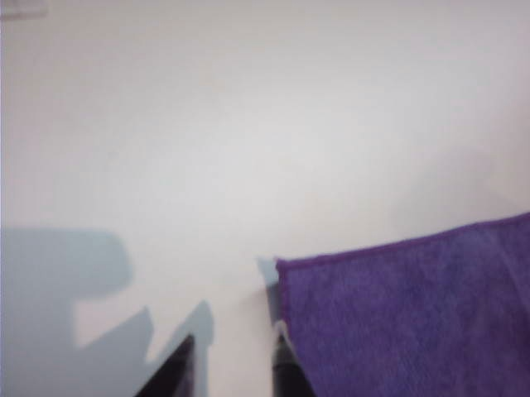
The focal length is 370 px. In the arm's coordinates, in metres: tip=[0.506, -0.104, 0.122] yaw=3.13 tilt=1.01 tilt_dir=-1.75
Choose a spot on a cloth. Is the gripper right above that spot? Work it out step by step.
Cloth: at (424, 316)
Going straight down, the gripper lands at: (202, 368)
Offset right in the picture ≈ 0.113 m
Offset up in the picture ≈ 0.029 m
Picture right, in the arm's axes = (cos(yaw), sin(yaw)) = (cos(3.13), sin(3.13)) = (-1.000, 0.012)
Picture up, in the arm's axes = (-sin(yaw), cos(yaw)) = (-0.012, -1.000)
Move = offset right · picture right + offset up · picture up = 0.113 · (-1.000, 0.012) + 0.029 · (-0.012, -1.000) = (-0.113, -0.028) m
New position = tip + move = (0.506, -0.104) + (-0.113, -0.028) = (0.393, -0.132) m
Distance to move = √((-0.113)² + (-0.028)²) = 0.116 m
Lined up (within 0.02 m)? 0.116 ≥ 0.02, so no
